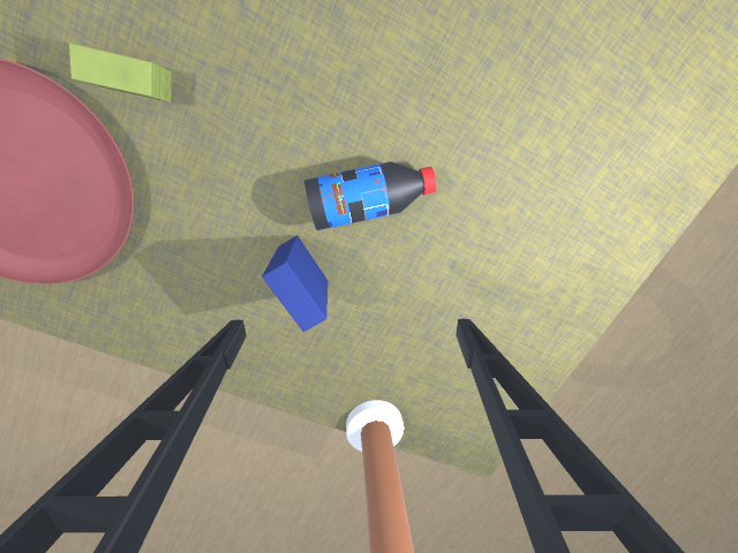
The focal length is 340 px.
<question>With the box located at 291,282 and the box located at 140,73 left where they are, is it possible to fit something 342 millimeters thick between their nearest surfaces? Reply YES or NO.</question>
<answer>NO</answer>
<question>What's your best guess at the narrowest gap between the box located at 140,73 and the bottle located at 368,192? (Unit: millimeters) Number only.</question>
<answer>161</answer>
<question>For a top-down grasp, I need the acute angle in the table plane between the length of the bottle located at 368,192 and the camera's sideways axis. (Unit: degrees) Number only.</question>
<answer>11</answer>
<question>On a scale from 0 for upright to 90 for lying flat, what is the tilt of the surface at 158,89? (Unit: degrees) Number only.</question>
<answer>0</answer>
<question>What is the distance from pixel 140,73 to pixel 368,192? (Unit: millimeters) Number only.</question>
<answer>241</answer>
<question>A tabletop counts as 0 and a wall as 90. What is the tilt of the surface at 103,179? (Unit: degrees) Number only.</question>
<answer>0</answer>
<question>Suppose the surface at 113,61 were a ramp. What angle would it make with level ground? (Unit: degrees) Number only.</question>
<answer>0</answer>
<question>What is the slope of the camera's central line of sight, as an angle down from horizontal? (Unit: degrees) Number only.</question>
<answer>69</answer>
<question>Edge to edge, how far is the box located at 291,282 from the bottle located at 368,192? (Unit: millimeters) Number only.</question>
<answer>29</answer>
